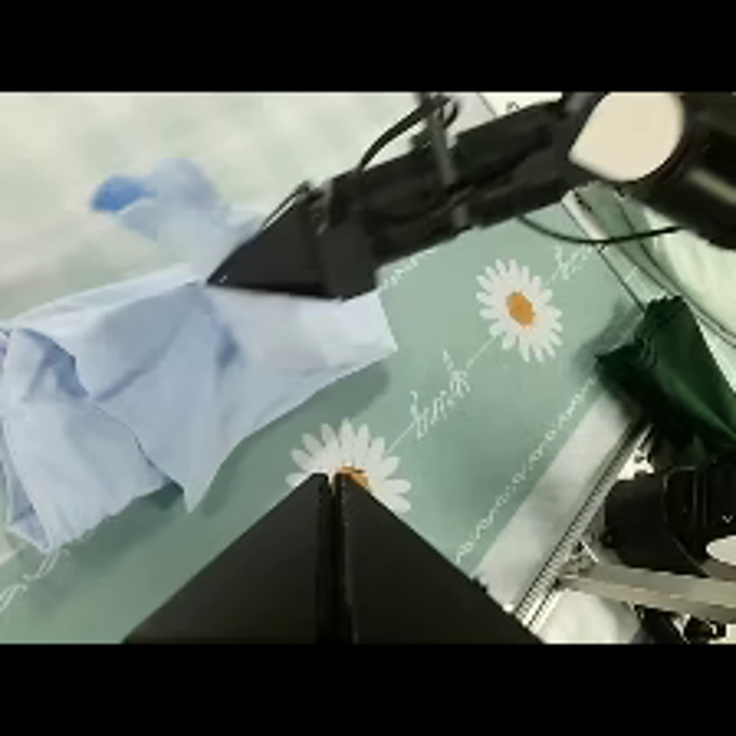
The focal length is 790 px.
Depth reading at the point at 54,418?
Answer: 21.8 in.
what is distance between the point at 119,369 and the point at 57,461
Answer: 3.3 in.
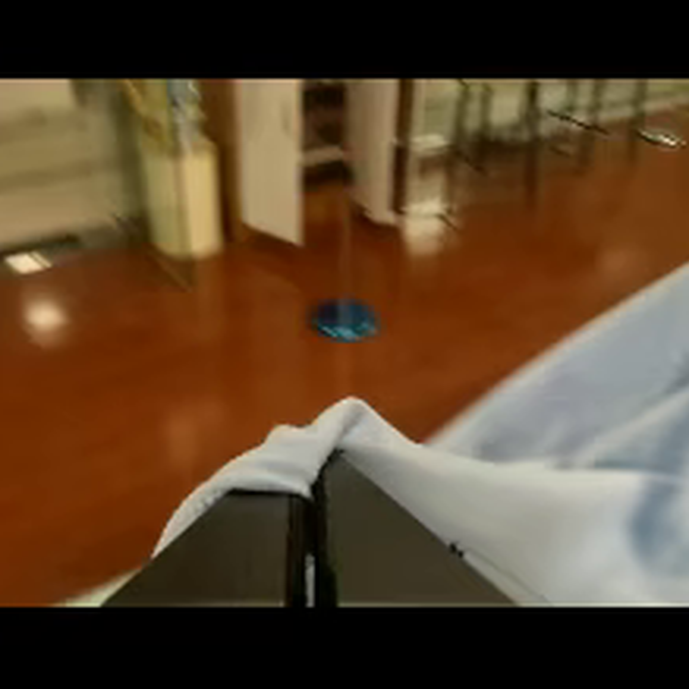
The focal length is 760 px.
Depth reading at the point at 495,224?
Answer: 104.5 in.
what is distance between the point at 281,262 and the point at 111,517
Answer: 43.8 in.
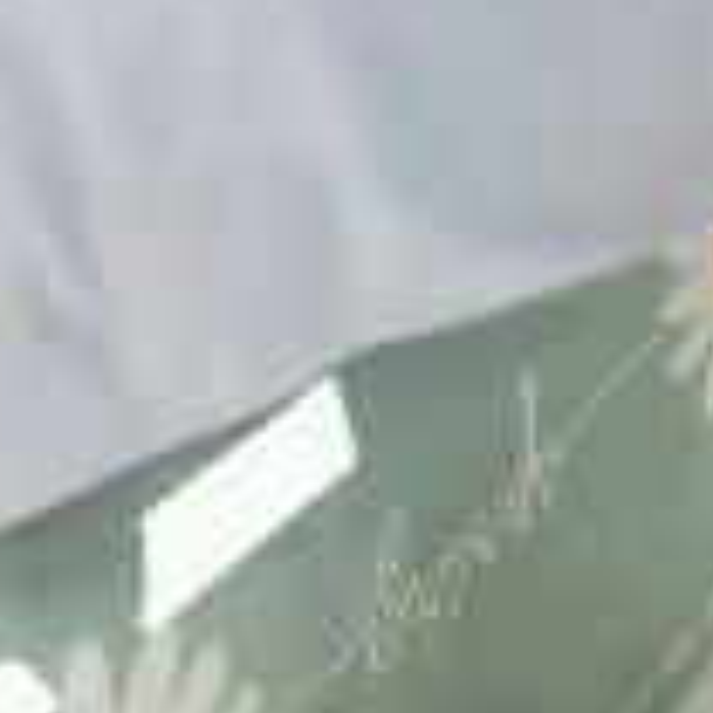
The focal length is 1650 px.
Depth reading at the point at 682,668?
Answer: 22.1 in.
what is distance between the point at 140,627 and the point at 682,668
Answer: 10.3 in.
